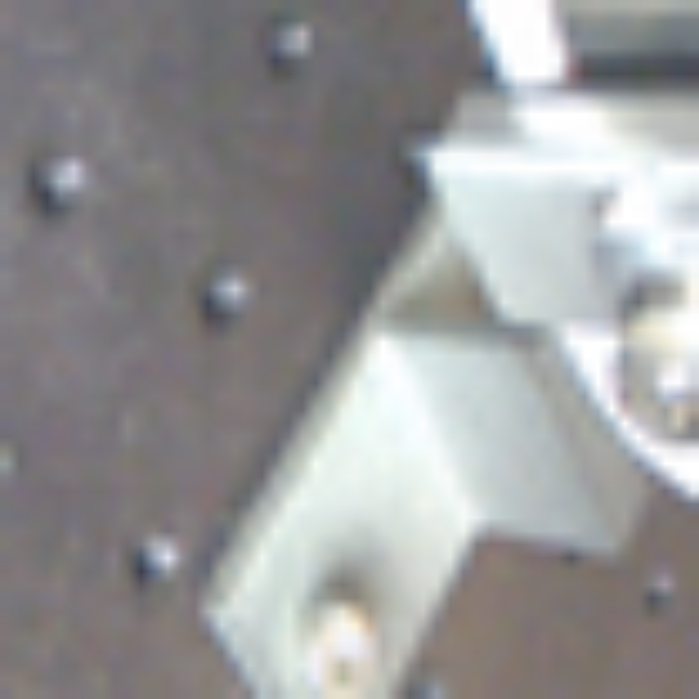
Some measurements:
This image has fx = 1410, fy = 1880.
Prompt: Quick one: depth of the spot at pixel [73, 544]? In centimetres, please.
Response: Around 15.0 centimetres.

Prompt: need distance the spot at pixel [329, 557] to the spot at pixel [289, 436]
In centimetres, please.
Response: About 1.3 centimetres, straight-line.

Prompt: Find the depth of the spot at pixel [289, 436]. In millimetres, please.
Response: Its depth is about 170 millimetres.

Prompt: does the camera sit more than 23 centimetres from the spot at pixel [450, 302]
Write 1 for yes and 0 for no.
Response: 0

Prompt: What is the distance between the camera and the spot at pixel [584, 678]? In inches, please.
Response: Depth: 8.4 inches.

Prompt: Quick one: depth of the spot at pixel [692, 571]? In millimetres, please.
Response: Its depth is about 232 millimetres.

